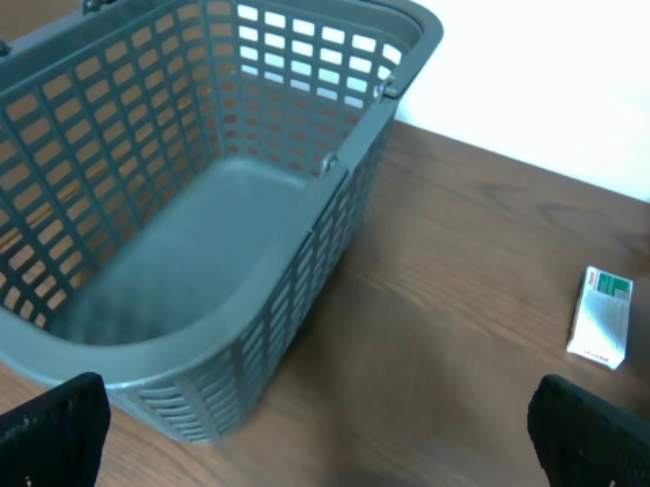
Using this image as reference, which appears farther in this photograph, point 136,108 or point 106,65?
point 136,108

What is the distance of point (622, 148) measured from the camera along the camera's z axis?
2.088ft

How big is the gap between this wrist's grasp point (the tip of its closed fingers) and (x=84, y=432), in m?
0.048

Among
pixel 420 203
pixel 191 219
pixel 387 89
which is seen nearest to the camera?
pixel 387 89

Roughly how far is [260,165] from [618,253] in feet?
1.651

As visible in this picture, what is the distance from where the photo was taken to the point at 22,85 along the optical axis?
0.341 m

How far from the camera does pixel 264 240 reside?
0.546m

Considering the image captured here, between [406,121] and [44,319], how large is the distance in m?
0.615

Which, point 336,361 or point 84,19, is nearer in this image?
point 84,19

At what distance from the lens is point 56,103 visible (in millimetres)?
372

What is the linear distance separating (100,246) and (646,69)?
27.34 inches

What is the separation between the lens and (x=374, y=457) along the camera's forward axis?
1.367 feet

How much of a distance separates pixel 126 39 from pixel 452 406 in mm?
488

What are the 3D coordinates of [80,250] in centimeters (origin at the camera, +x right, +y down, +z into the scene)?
(-25.3, 0.8, 44.8)

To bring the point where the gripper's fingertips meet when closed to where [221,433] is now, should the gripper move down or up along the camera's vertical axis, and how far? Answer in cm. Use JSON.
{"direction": "down", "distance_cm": 13.0}

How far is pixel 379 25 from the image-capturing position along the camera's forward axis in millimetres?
438

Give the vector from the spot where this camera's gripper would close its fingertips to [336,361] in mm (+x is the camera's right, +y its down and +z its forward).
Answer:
(15, 95, 382)

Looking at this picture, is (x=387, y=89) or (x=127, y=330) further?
(x=127, y=330)

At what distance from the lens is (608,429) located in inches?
2.87

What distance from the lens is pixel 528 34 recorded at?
59.2 cm

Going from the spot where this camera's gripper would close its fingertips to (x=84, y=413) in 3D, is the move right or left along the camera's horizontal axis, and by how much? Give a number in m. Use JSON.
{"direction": "left", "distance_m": 0.047}

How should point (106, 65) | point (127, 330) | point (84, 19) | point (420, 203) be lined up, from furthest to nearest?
point (420, 203) → point (127, 330) → point (106, 65) → point (84, 19)

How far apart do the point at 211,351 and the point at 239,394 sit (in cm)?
15.5

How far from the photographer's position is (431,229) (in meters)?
0.611

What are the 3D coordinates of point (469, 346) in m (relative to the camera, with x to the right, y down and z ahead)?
(0.162, 0.117, 0.498)

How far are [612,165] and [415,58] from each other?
1.556 feet

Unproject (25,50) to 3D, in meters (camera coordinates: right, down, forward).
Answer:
(-0.234, -0.150, 0.334)
